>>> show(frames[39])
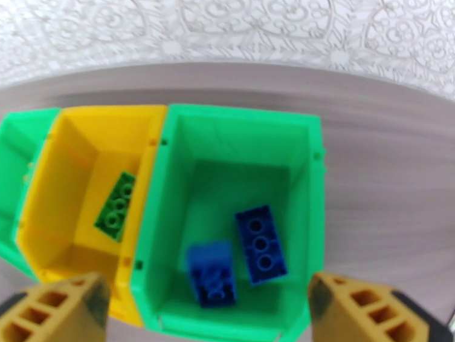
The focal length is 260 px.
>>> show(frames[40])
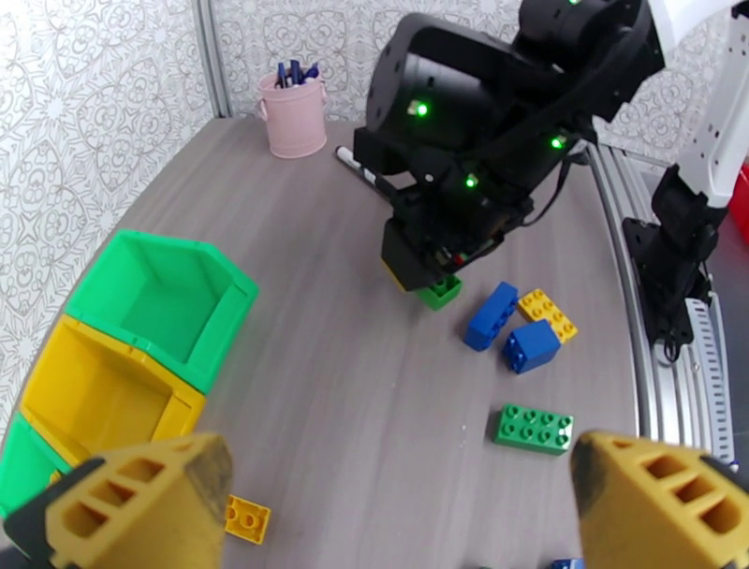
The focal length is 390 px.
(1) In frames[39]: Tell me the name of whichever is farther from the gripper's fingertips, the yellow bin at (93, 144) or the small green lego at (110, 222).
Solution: yellow bin
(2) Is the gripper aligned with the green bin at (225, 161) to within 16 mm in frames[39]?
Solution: No.
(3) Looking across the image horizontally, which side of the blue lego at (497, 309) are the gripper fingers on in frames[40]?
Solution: left
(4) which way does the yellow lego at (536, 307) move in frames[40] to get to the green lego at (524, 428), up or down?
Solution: down
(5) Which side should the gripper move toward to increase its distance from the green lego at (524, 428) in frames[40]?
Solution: left
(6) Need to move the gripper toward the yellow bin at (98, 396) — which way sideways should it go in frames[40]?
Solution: left
